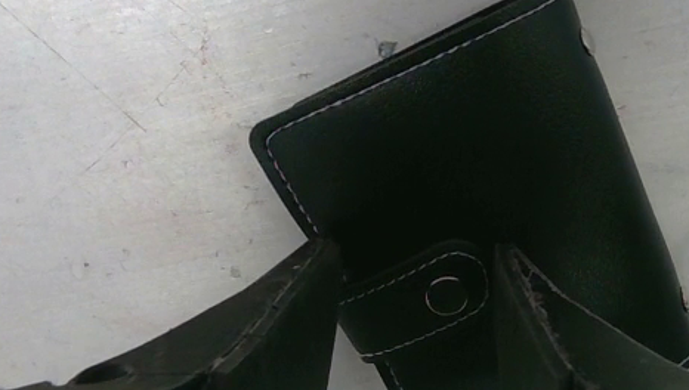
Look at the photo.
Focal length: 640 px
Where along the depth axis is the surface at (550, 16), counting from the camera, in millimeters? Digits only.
129

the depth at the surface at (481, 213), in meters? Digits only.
0.141

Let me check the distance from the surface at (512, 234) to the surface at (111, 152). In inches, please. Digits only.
3.8

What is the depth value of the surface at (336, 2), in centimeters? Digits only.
14.9

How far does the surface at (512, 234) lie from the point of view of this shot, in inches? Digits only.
5.6

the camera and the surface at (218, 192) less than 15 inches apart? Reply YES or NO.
YES

